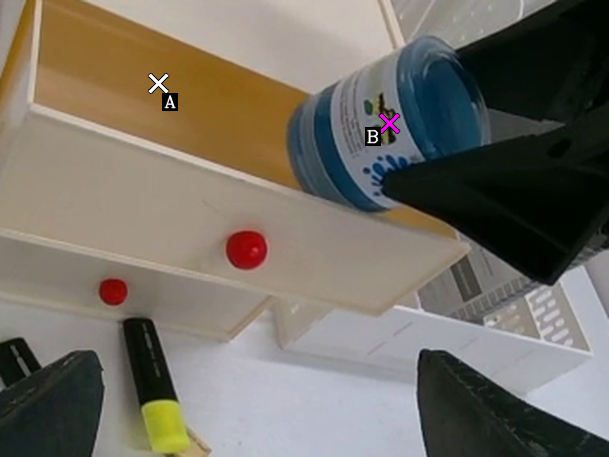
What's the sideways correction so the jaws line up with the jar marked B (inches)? right 2.0 inches
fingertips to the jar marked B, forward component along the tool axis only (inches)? approx. 5.5 inches
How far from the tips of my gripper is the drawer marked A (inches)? approx. 8.2 inches
